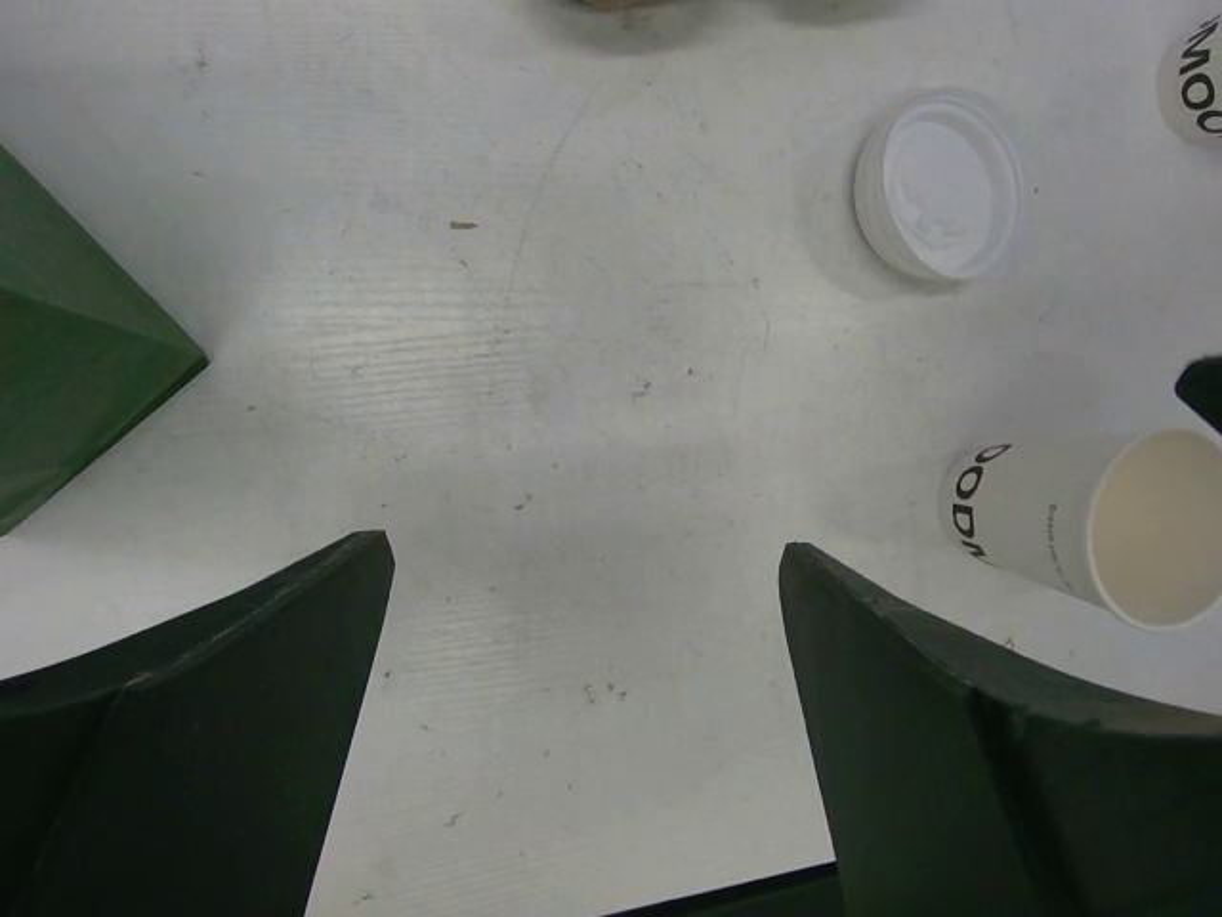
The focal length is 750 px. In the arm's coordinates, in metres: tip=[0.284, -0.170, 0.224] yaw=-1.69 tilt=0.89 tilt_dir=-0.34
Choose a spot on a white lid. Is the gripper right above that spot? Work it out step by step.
White lid: pixel (940, 172)
Going straight down, the gripper lands at: (483, 493)
Gap right in the image ~ 0.228 m
Gap up in the image ~ 0.165 m
Image right, in the arm's axes = (cos(yaw), sin(yaw)) = (cos(-1.69), sin(-1.69)) = (-0.119, -0.993)
Image up, in the arm's axes = (-sin(yaw), cos(yaw)) = (0.993, -0.119)
Move = gap right * image right + gap up * image up = 0.228 * (-0.119, -0.993) + 0.165 * (0.993, -0.119) = (0.137, -0.246) m
Target = tip + move = (0.284, -0.170) + (0.137, -0.246) = (0.421, -0.416) m
Distance to move = sqrt(0.137**2 + (-0.246)**2) = 0.282 m
Lined up (within 0.02 m)? 0.282 >= 0.02, so no
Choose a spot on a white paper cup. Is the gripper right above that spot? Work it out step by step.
White paper cup: pixel (1062, 533)
Going straight down, the gripper lands at: (483, 493)
Gap right in the image ~ 0.234 m
Gap up in the image ~ -0.012 m
Image right, in the arm's axes = (cos(yaw), sin(yaw)) = (cos(-1.69), sin(-1.69)) = (-0.119, -0.993)
Image up, in the arm's axes = (-sin(yaw), cos(yaw)) = (0.993, -0.119)
Move = gap right * image right + gap up * image up = 0.234 * (-0.119, -0.993) + (-0.012) * (0.993, -0.119) = (-0.040, -0.231) m
Target = tip + move = (0.284, -0.170) + (-0.040, -0.231) = (0.244, -0.401) m
Distance to move = sqrt((-0.040)**2 + (-0.231)**2) = 0.234 m
Lined up (within 0.02 m)? 0.234 >= 0.02, so no
